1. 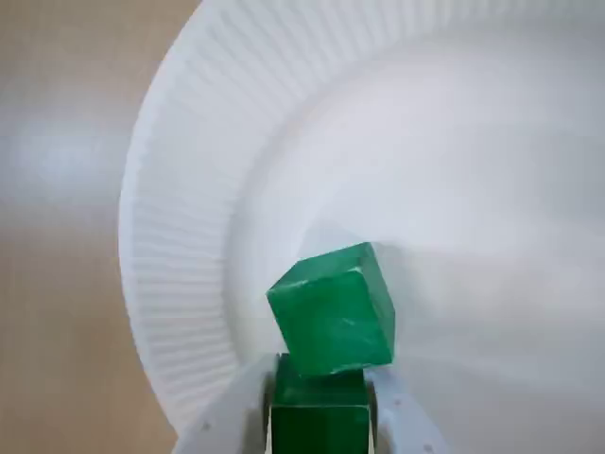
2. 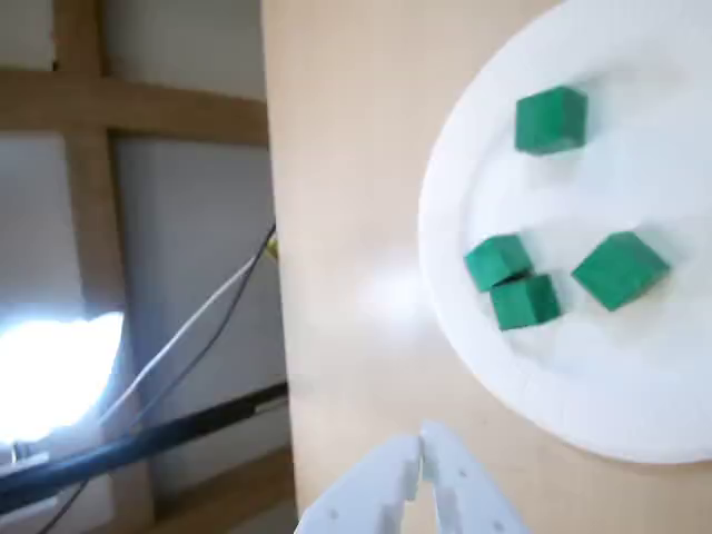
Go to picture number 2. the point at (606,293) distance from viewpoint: 14.9 centimeters
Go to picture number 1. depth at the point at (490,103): 9.5 centimeters
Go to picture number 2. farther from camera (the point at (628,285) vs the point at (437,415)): The point at (437,415)
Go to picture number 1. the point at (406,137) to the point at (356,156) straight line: 1.6 centimeters
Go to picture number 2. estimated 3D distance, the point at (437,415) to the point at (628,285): 14.0 centimeters
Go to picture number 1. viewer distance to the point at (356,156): 10.8 centimeters
